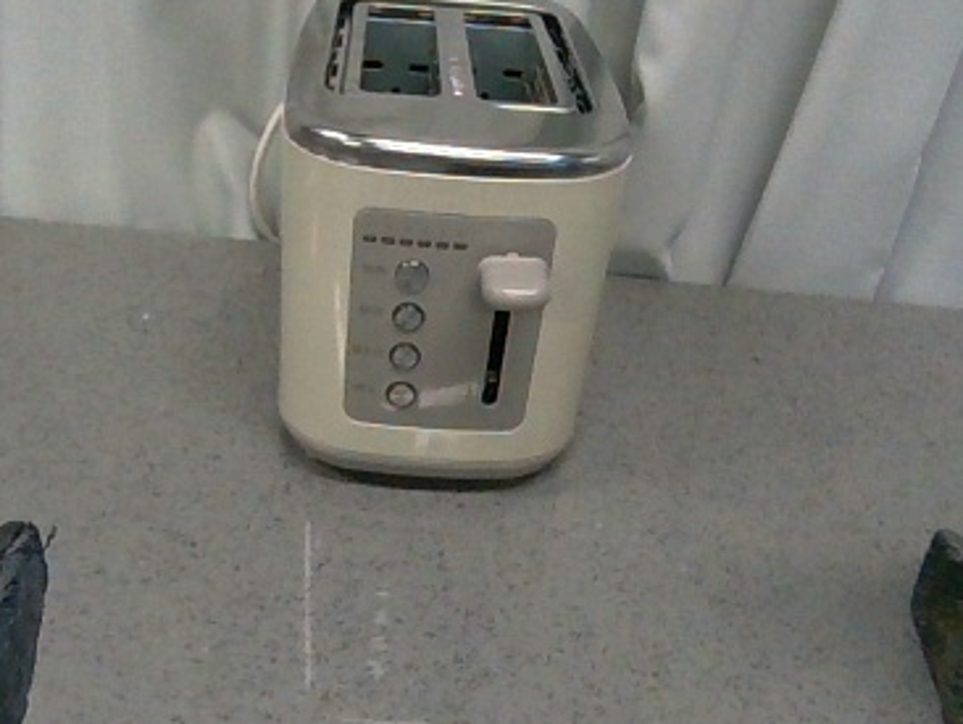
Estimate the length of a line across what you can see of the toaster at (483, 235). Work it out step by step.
True size ~ 14.1 cm
Edge pixels: (282, 222), (610, 244)
Apparent size = sqrt((610 - 282)**2 + (244 - 222)**2) = 329 px
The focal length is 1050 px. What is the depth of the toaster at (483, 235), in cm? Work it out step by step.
Distance from the camera = focal length * true size / apparent size = 1050 * 14.1 / 329 = 45.0 cm
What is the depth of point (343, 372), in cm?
47.4
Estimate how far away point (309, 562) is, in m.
0.48
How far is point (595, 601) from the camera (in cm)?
46.7
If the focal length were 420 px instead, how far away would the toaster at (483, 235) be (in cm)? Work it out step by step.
Distance from the camera = focal length * true size / apparent size = 420 * 14.1 / 329 = 18.0 cm
